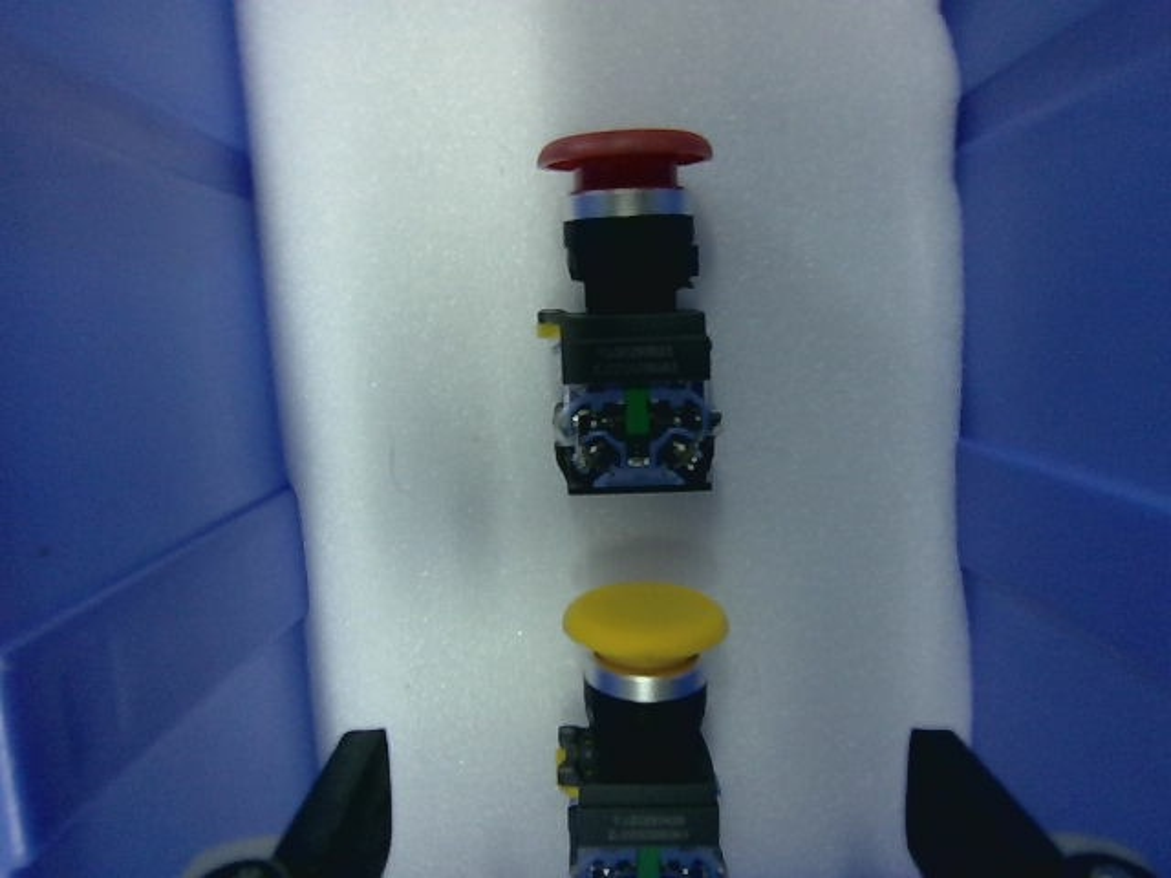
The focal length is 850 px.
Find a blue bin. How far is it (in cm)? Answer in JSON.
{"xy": [152, 575], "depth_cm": 15.2}
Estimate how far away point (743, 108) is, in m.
0.20
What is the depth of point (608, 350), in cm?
18.1
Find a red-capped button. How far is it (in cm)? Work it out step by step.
Position in the image: (635, 156)
Opposite edges: (538, 163), (710, 156)
Apparent size = √((710 - 538)² + (163 - 156)²) = 172 px
Actual size ≈ 3.7 cm
Depth = focal length · actual size / apparent size = 850 · 3.7 / 172 = 18.3 cm
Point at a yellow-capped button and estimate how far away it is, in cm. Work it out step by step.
Position in the image: (644, 626)
Opposite edges: (564, 628), (727, 628)
Apparent size = 727 - 564 = 163 px
Actual size ≈ 3.9 cm
Depth = focal length · actual size / apparent size = 850 · 3.9 / 163 = 20.3 cm
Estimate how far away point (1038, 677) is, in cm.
18.4
